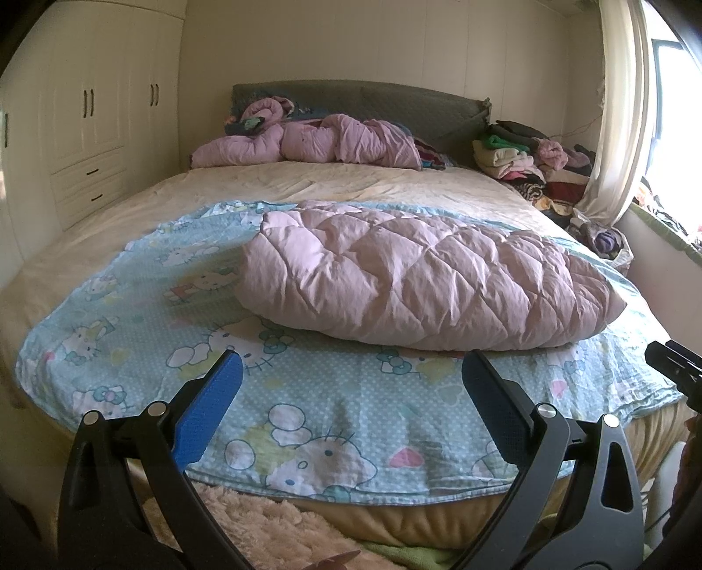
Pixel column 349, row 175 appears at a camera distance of 115 cm.
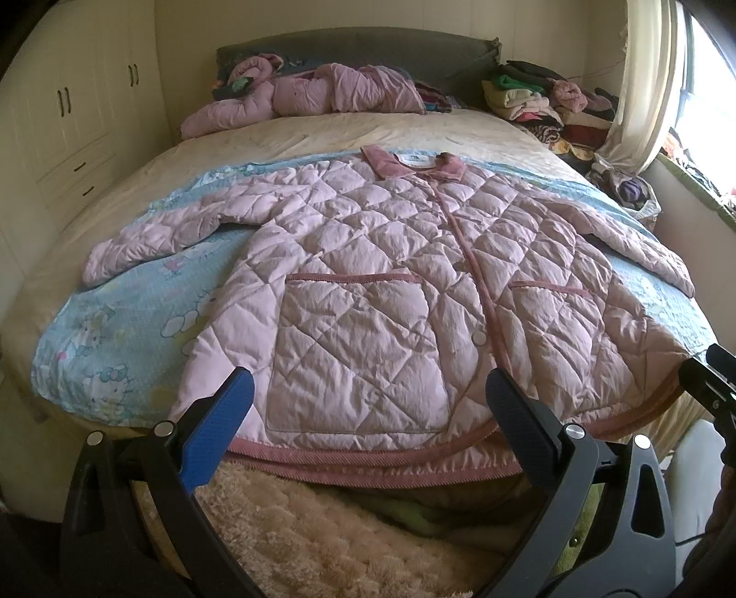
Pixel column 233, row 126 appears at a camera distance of 120 cm.
